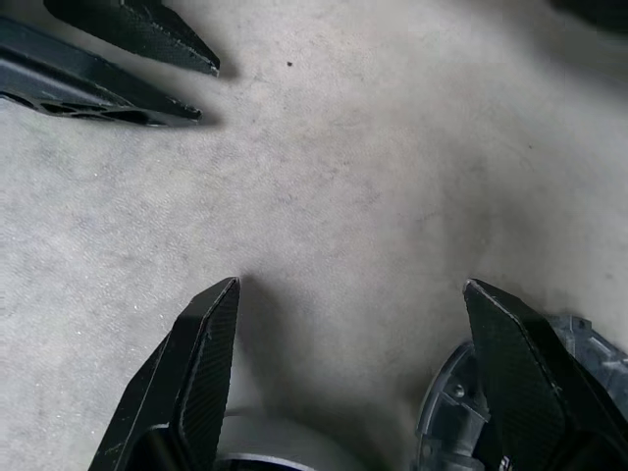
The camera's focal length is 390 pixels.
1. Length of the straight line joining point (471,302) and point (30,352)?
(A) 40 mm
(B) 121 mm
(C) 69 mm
(B) 121 mm
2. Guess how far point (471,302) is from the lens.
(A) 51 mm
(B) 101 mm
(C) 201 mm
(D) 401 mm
(B) 101 mm
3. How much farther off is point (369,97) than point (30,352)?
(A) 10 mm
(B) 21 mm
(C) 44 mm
(B) 21 mm
